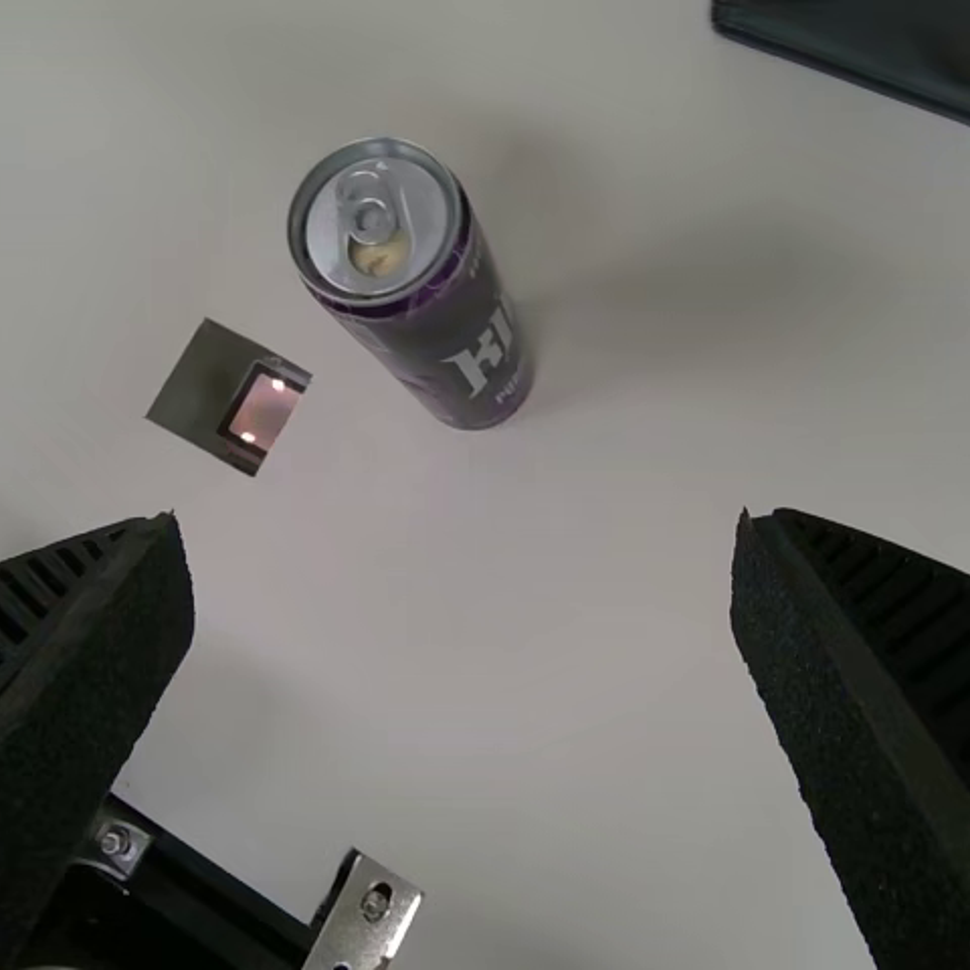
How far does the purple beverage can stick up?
Its top is 15.3 cm up.

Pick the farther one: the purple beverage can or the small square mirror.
My answer is the small square mirror.

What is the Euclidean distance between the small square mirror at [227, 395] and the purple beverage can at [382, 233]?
Close to 19.9 cm.

